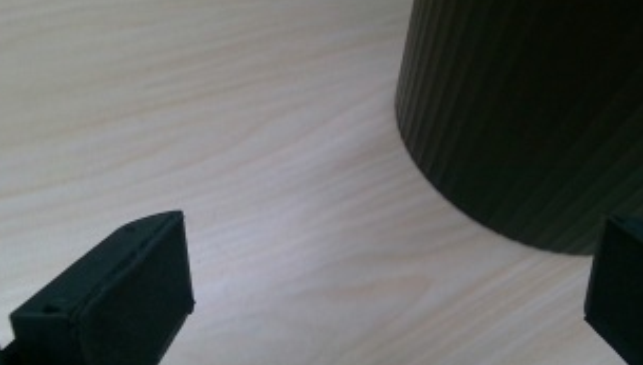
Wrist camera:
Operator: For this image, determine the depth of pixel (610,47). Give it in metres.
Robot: 0.148
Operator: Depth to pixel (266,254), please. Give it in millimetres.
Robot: 231
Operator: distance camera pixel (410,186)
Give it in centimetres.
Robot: 26.4
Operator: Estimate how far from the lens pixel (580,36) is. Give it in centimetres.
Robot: 15.2
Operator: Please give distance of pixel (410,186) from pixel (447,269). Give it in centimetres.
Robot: 5.4
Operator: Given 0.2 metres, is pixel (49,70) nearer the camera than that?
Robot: no
